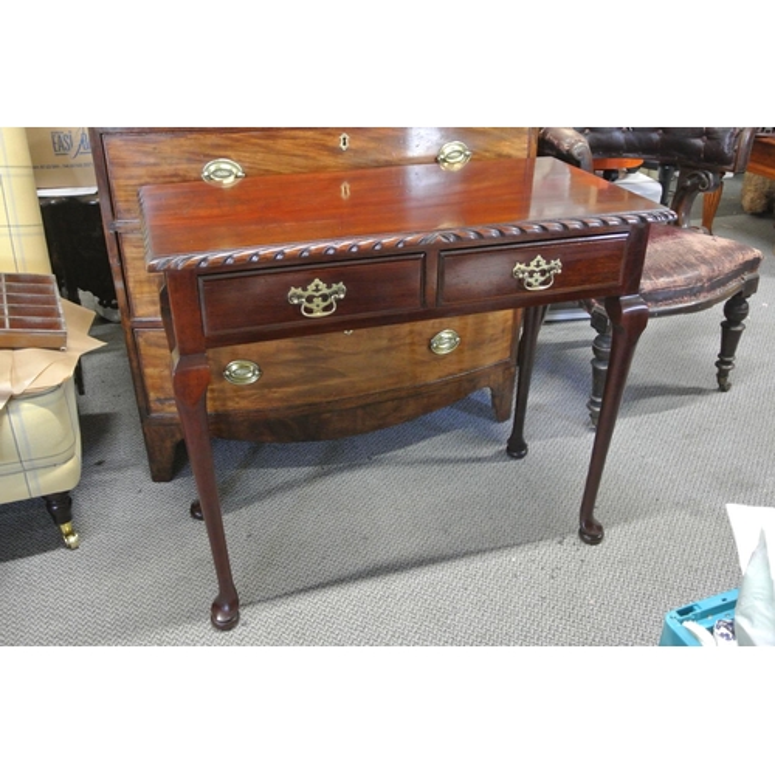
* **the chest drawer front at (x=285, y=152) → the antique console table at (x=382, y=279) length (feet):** 1.7
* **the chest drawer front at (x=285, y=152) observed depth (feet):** 8.6
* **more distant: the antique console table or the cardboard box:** cardboard box
